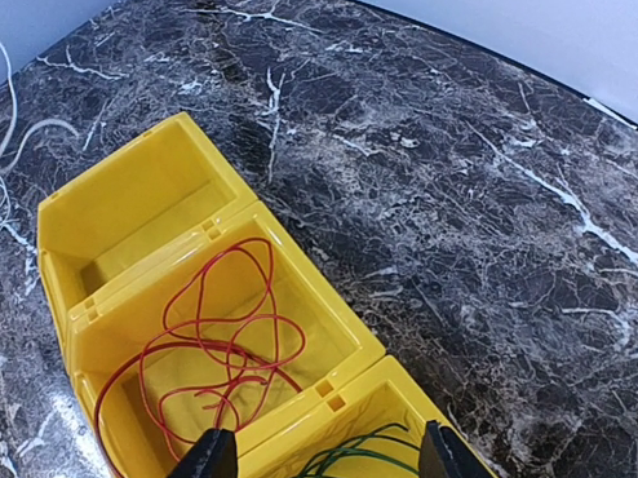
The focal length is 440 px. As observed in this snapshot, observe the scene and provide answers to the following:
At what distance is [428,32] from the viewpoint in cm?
46.7

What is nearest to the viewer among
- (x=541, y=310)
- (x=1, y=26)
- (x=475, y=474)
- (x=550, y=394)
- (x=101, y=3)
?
(x=475, y=474)

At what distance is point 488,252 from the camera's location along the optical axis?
1.014 ft

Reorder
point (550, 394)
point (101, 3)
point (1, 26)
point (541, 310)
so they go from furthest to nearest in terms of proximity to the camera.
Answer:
point (101, 3), point (1, 26), point (541, 310), point (550, 394)

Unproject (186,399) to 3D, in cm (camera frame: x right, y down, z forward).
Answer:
(-8.9, 10.9, 27.7)

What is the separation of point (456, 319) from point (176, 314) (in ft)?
0.604

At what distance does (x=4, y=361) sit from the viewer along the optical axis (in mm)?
316

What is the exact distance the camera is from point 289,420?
19.2 cm

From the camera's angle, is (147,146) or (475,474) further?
(147,146)

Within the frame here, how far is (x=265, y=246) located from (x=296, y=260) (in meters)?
0.035

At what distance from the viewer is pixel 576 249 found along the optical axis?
11.73 inches

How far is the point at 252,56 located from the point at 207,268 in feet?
1.084

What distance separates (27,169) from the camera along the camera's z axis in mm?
450

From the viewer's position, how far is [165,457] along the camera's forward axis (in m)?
0.257

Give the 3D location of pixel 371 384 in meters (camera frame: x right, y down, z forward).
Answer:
(0.024, 0.067, 0.196)

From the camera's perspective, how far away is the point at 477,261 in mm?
307

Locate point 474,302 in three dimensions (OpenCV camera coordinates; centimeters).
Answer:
(10.7, 4.4, 29.0)

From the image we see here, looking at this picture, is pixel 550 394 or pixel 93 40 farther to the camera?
pixel 93 40

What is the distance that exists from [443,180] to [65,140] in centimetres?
43.0

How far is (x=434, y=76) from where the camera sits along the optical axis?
0.423 metres

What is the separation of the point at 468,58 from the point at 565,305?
28.8 cm

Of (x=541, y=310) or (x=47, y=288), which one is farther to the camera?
(x=47, y=288)

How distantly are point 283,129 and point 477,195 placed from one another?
0.189 meters
